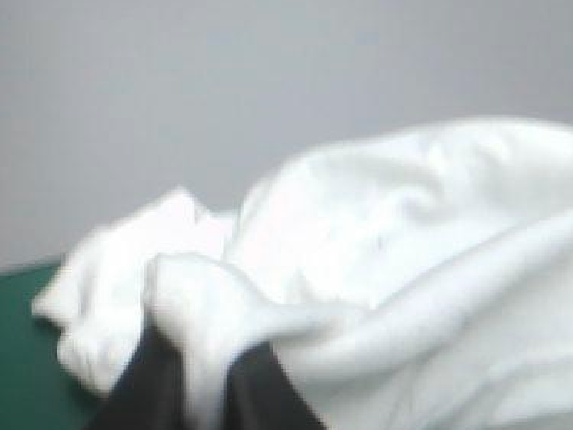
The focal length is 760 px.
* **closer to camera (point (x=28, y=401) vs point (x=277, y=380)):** point (x=277, y=380)
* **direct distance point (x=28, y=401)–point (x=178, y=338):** 34 cm
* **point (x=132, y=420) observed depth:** 9 cm
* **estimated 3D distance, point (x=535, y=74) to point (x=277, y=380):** 58 cm
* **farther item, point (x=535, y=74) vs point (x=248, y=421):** point (x=535, y=74)
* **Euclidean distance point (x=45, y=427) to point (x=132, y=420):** 34 cm
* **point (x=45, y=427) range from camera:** 40 cm
